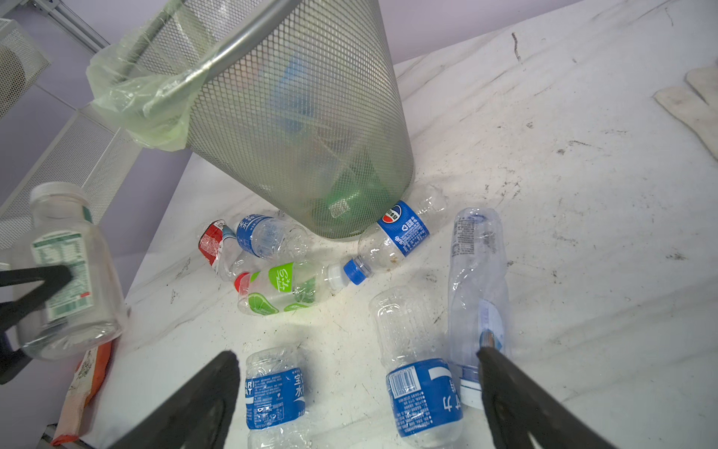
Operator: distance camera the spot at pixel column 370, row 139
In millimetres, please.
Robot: ~257 mm
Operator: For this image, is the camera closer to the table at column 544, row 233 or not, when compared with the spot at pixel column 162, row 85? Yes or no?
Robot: no
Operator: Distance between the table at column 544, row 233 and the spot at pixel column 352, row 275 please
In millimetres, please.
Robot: ~230 mm
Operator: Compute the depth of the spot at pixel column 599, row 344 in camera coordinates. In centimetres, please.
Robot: ~23.3 cm
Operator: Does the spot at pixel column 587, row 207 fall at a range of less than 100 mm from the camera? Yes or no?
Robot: no
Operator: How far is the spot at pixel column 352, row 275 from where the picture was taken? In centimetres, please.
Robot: ~32.4 cm
